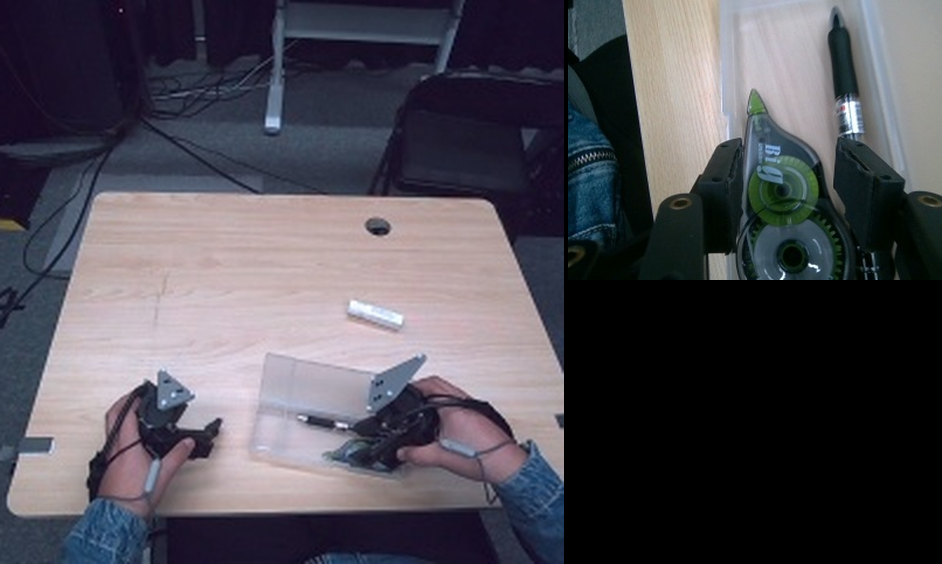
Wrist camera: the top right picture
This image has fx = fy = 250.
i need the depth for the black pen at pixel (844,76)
12.7 cm

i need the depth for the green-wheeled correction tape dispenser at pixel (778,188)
9.3 cm

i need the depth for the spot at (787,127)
13.4 cm

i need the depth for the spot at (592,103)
26.5 cm

